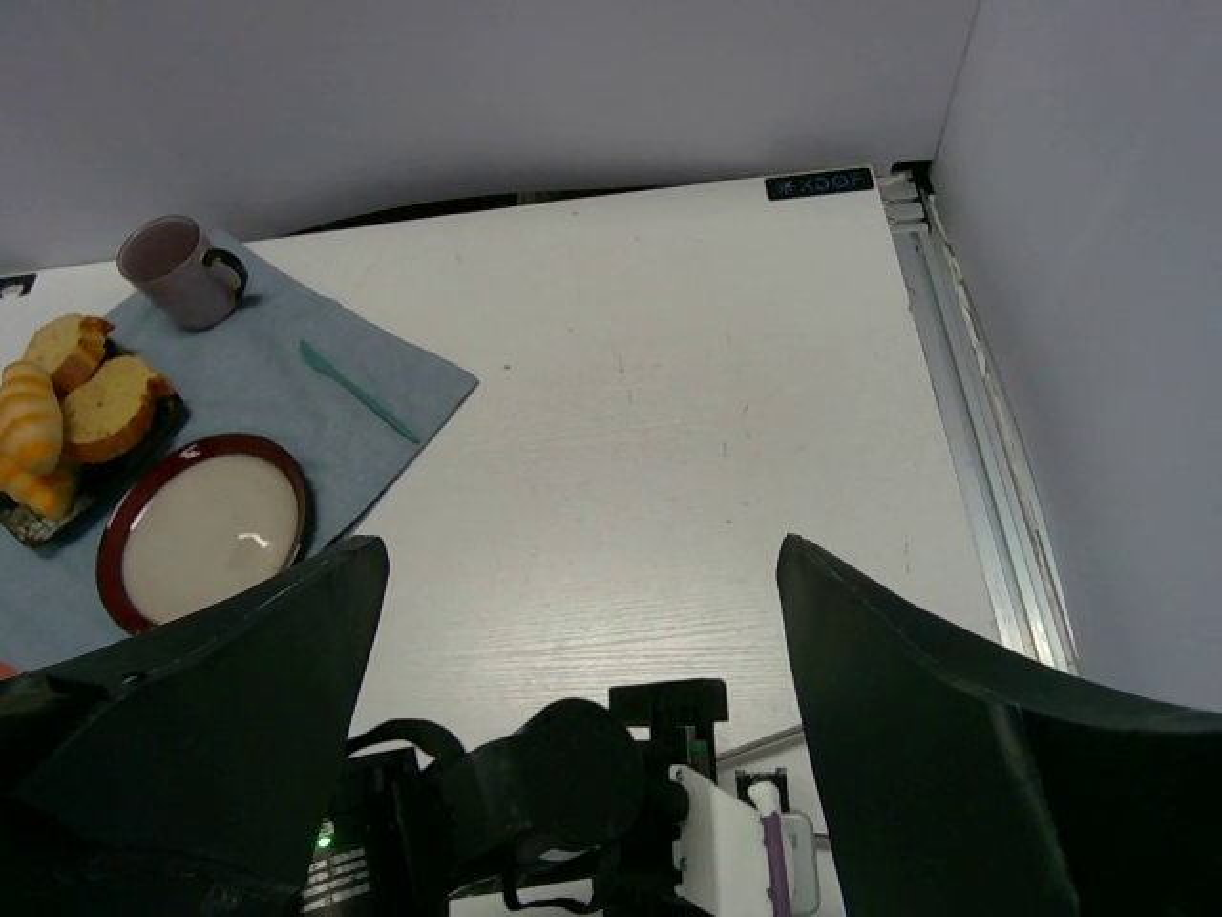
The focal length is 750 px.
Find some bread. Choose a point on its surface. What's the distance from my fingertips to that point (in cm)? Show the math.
Where the fingertips would meet: at (579, 553), depth ≈ 14.9 cm
Bread: at (107, 411), depth ≈ 70.3 cm
Forward = object depth − fingertip depth = 70.3 − 14.9 = 55.4 cm
Right of the fingertips ≈ -47.2 cm
Down from the fingertips ≈ -7.2 cm
Distance = √(forward² + right² + down²) = √(55.4² + (-47.2)² + (-7.2)²) = 73.1 cm
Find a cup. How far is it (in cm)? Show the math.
Location: (193, 277)
Edge pixels: (156, 302), (208, 241)
Apparent span = √((208 − 156)² + (302 − 241)²) = 80 px
True span ≈ 8.4 cm
Distance = focal length × true span / apparent span = 750 × 8.4 / 80 = 78.8 cm
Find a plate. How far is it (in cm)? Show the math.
Location: (210, 524)
Edge pixels: (97, 577), (302, 474)
Apparent span = √((302 − 97)² + (577 − 474)²) = 229 px
True span ≈ 20.1 cm
Distance = focal length × true span / apparent span = 750 × 20.1 / 229 = 65.8 cm
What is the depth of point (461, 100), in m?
0.743
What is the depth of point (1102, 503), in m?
0.547
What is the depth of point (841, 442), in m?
0.647
